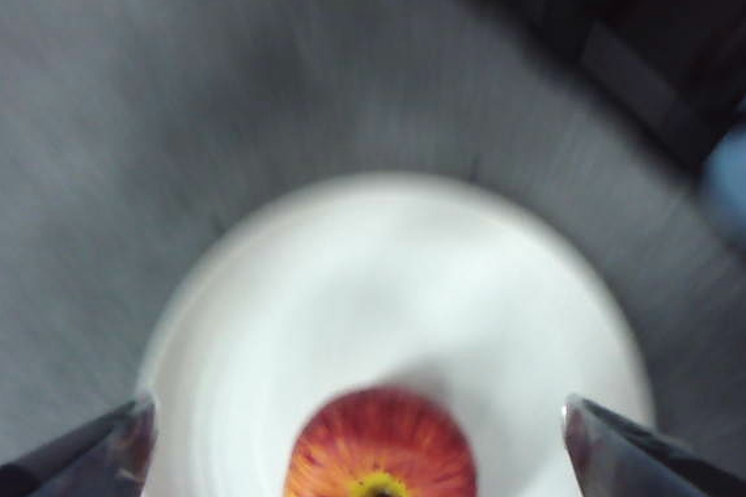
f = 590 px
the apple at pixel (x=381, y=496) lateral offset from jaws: 0.5 cm to the right
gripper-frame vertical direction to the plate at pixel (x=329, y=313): down
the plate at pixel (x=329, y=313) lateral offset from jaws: 1.5 cm to the left
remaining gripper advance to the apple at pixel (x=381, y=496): 3.6 cm
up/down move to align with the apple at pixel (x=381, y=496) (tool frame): 5.3 cm down
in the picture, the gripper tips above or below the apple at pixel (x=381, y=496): above
